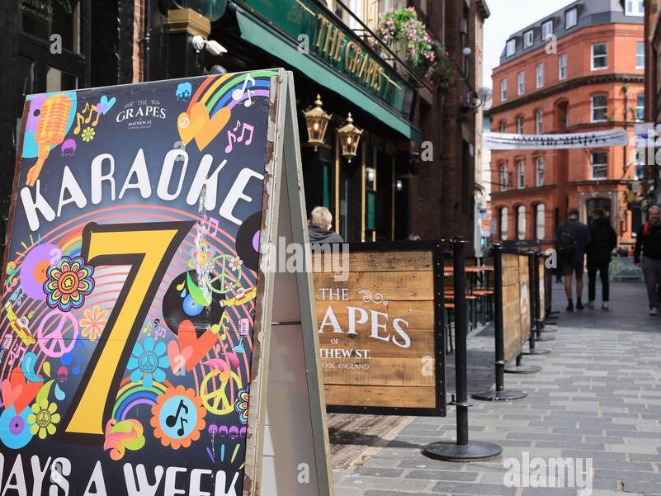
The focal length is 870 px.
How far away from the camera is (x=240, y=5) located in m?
8.86

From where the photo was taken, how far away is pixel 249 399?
7.71 ft

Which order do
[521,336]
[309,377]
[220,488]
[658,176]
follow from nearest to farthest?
[220,488] < [309,377] < [521,336] < [658,176]

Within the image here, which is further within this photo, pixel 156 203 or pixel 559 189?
pixel 559 189

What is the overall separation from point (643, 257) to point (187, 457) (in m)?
13.6

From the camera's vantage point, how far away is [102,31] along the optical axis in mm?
7276

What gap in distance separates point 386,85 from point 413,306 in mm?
10501

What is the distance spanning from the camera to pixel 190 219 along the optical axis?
2.56 meters

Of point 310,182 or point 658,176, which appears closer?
point 310,182

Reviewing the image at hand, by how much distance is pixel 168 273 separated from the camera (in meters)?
2.53

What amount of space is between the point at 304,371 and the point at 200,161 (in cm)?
88

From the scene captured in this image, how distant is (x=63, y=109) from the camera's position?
113 inches

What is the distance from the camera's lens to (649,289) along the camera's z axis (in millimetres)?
15038

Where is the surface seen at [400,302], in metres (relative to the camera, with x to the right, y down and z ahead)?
(0.41, 0.32, 5.08)

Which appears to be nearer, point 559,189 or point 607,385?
point 607,385

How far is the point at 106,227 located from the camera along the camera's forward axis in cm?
264

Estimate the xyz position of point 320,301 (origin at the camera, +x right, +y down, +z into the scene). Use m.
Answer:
(-0.06, 0.33, 5.33)

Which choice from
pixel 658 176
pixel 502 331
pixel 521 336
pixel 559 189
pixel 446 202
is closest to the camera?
pixel 502 331

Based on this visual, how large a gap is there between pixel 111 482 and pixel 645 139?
35236 millimetres

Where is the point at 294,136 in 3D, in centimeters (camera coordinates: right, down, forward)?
(-12, -37, 287)

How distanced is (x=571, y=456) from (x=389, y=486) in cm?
121

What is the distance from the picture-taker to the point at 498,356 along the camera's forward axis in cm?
682

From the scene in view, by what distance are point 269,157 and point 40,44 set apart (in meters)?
4.68
